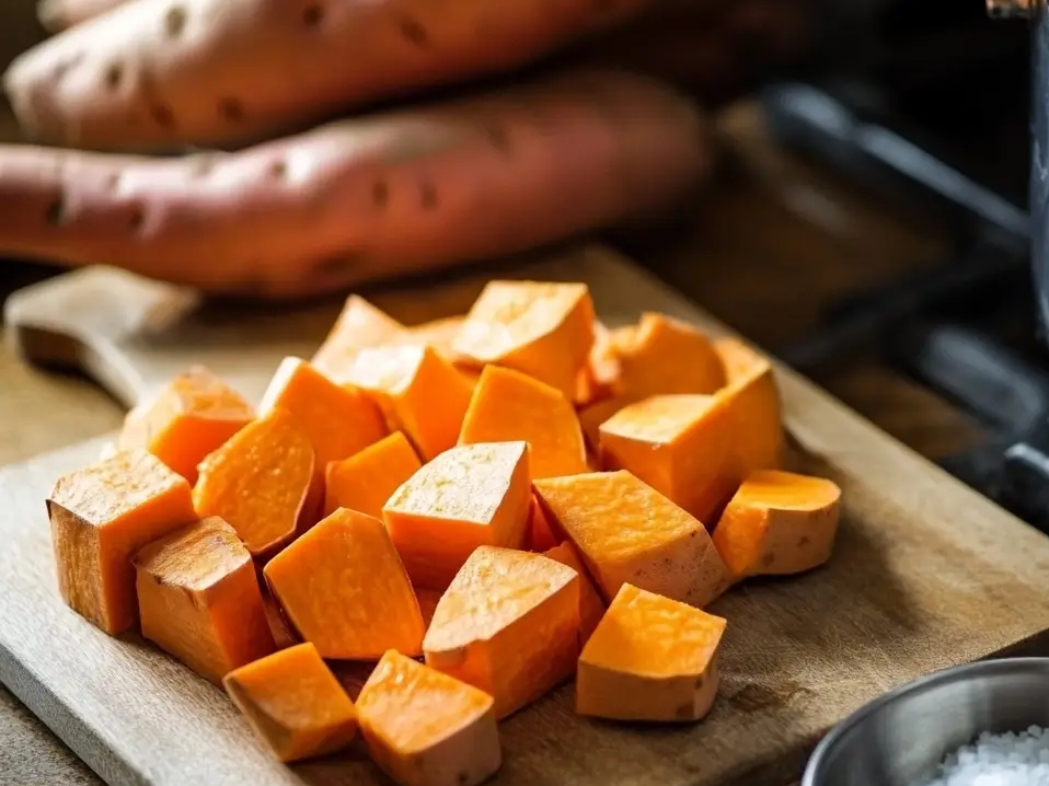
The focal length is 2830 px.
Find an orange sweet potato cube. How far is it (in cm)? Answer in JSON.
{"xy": [634, 535], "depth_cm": 45.4}
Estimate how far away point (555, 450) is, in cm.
47.9
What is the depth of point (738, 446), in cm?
48.4
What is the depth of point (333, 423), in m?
0.485
